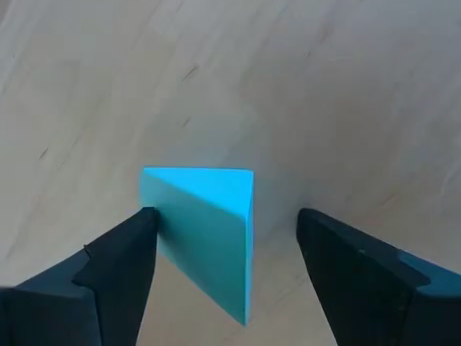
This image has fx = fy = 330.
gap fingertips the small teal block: 20 mm
